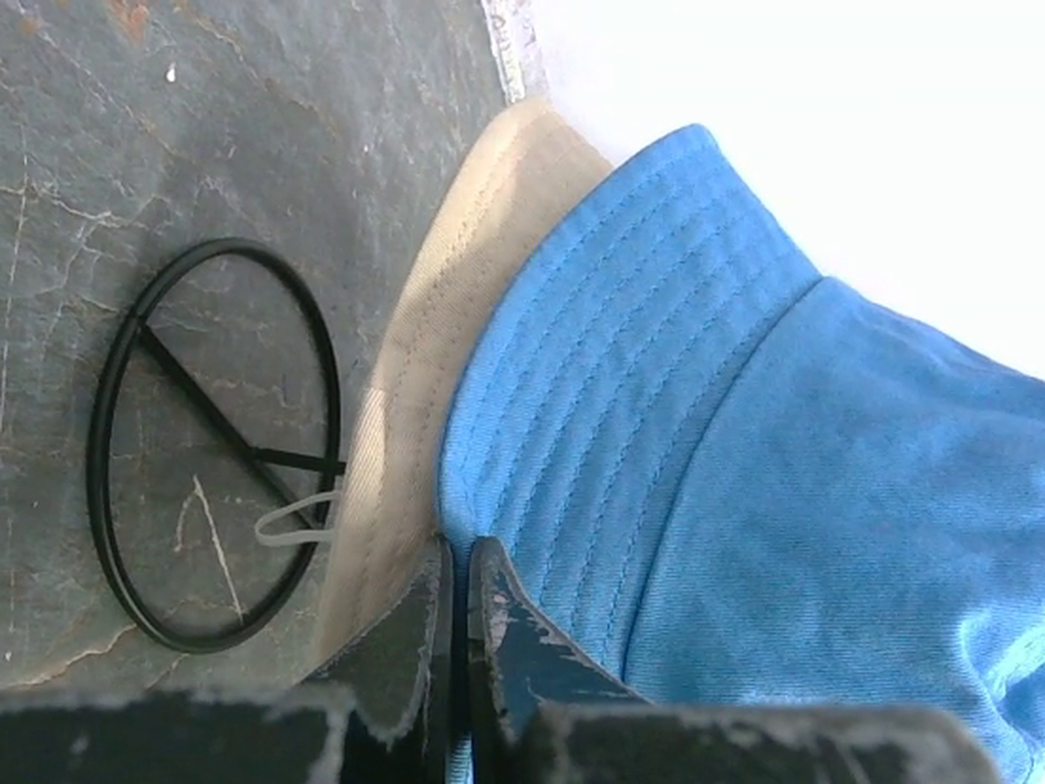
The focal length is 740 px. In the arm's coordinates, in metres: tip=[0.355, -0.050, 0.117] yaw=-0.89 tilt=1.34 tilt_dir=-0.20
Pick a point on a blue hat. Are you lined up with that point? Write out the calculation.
Blue hat: pixel (771, 493)
Spot straight below the gripper: (29, 506)
Gap right in the image ≈ 0.060 m
Gap up in the image ≈ 0.001 m
Image right, in the arm's axes = (cos(yaw), sin(yaw)) = (cos(-0.89), sin(-0.89)) = (0.629, -0.777)
Image up, in the arm's axes = (-sin(yaw), cos(yaw)) = (0.777, 0.629)
Move = gap right × image right + gap up × image up = 0.060 × (0.629, -0.777) + 0.001 × (0.777, 0.629) = (0.039, -0.046) m
New position = tip + move = (0.355, -0.050) + (0.039, -0.046) = (0.394, -0.096) m
Distance to move = √(0.039² + (-0.046)²) = 0.060 m
Lined up (within 0.02 m)? 0.060 ≥ 0.02, so no
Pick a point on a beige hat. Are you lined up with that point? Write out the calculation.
Beige hat: pixel (527, 171)
Spot straight below the gripper: (29, 506)
Gap right in the image ≈ 0.052 m
Gap up in the image ≈ 0.080 m
Image right, in the arm's axes = (cos(yaw), sin(yaw)) = (cos(-0.89), sin(-0.89)) = (0.629, -0.777)
Image up, in the arm's axes = (-sin(yaw), cos(yaw)) = (0.777, 0.629)
Move = gap right × image right + gap up × image up = 0.052 × (0.629, -0.777) + 0.080 × (0.777, 0.629) = (0.095, 0.010) m
New position = tip + move = (0.355, -0.050) + (0.095, 0.010) = (0.450, -0.040) m
Distance to move = √(0.095² + 0.010²) = 0.096 m
Lined up (within 0.02 m)? 0.096 ≥ 0.02, so no
